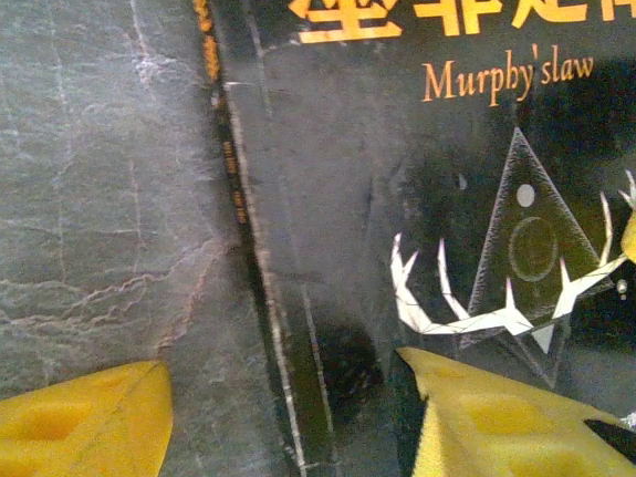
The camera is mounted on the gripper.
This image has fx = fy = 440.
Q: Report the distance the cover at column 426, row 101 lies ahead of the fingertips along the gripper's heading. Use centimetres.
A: 3.8 centimetres
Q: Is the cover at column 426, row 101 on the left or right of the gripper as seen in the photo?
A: right
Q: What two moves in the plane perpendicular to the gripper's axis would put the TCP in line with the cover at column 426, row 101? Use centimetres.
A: right by 3.5 centimetres, up by 5.0 centimetres
